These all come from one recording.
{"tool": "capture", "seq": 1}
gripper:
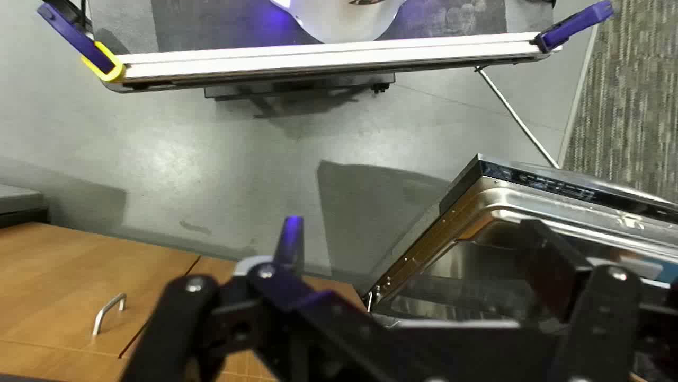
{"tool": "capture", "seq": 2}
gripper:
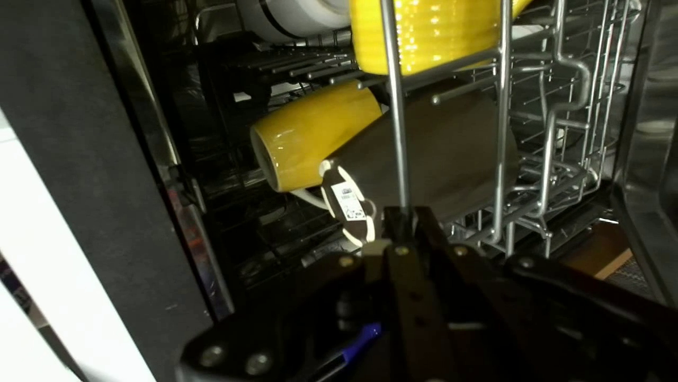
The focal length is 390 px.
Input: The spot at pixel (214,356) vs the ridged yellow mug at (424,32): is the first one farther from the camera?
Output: no
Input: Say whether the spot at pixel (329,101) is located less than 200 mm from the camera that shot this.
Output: no
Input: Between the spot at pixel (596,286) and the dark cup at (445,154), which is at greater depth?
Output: the dark cup at (445,154)
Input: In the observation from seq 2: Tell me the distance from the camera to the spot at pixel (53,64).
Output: 145 mm
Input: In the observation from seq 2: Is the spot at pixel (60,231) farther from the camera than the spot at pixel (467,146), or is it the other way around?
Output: the spot at pixel (467,146)
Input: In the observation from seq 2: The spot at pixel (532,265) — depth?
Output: 117 mm
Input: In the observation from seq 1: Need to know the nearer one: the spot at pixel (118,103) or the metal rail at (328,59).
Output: the metal rail at (328,59)
